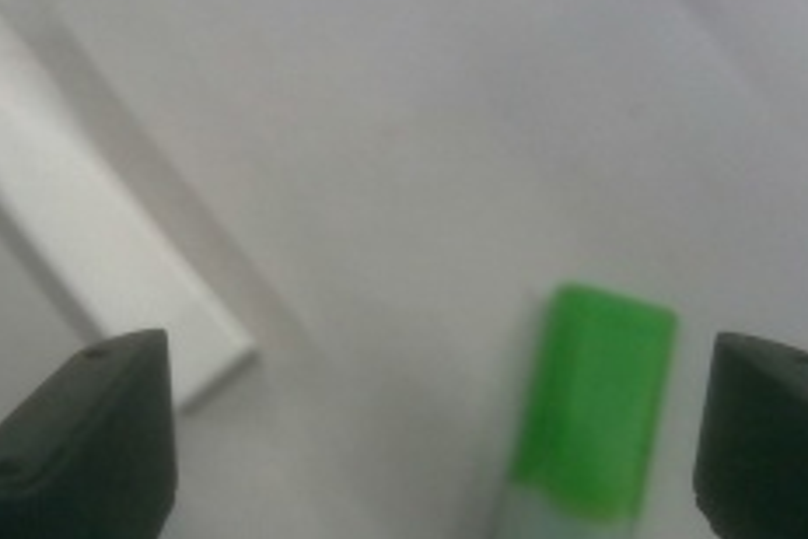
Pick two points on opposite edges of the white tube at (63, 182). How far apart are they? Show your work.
Physical size ≈ 2.1 cm
Opposite edges: (9, 228), (100, 152)
Size in pixels = √((100 − 9)² + (228 − 152)²) = 119 px
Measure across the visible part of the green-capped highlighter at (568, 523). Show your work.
Physical size ≈ 2.3 cm
Opposite edges: (497, 508), (630, 536)
Size in pixels = √((630 − 497)² + (536 − 508)²) = 136 px
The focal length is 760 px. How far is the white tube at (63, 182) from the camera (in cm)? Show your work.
Depth = focal length × physical size ÷ size in pixels = 760 × 2.1 ÷ 119 = 13.4 cm
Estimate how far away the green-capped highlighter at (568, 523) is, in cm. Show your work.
Depth = focal length × physical size ÷ size in pixels = 760 × 2.3 ÷ 136 = 12.9 cm
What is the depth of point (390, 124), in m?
0.159
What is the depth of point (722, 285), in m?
0.156
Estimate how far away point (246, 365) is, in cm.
14.9
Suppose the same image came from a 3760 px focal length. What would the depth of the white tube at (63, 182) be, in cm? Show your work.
Depth = focal length × physical size ÷ size in pixels = 3760 × 2.1 ÷ 119 = 66.4 cm
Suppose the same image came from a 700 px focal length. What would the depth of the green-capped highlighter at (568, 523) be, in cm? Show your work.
Depth = focal length × physical size ÷ size in pixels = 700 × 2.3 ÷ 136 = 11.8 cm
